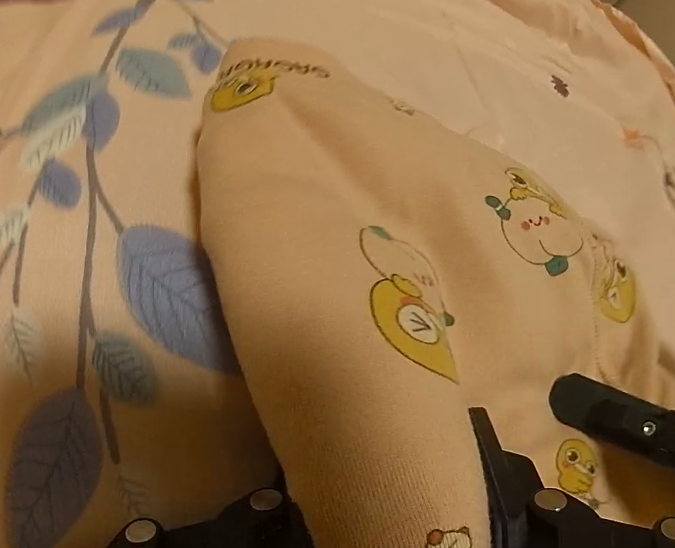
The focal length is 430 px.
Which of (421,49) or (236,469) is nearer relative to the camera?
(236,469)

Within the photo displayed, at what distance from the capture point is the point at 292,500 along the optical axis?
76 mm

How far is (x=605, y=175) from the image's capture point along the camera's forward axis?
0.878 ft

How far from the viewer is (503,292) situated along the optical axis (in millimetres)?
124

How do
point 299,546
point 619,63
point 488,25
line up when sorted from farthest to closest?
point 619,63 > point 488,25 > point 299,546

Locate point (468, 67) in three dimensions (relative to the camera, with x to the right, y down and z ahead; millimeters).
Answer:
(83, -142, 255)

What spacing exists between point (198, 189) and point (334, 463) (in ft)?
0.296

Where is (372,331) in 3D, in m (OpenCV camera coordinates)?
(0.007, 0.011, 0.082)

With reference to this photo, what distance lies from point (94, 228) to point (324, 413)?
0.268 ft

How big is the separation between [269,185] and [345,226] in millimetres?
21

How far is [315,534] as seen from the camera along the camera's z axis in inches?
2.67

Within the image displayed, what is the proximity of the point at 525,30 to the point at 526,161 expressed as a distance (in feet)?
0.879

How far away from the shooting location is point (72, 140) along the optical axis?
0.116 m

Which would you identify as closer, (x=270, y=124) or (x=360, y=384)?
(x=360, y=384)

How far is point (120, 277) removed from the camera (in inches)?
4.00

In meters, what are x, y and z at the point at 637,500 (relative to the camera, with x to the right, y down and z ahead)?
(0.116, 0.089, 0.119)

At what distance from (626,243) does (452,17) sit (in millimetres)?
224

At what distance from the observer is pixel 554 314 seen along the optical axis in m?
0.130

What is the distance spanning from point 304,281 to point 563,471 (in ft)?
0.357

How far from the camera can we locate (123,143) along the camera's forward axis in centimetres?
12.1

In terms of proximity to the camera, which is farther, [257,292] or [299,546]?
[257,292]

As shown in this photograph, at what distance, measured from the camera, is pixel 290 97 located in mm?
112

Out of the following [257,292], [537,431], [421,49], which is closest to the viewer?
[257,292]
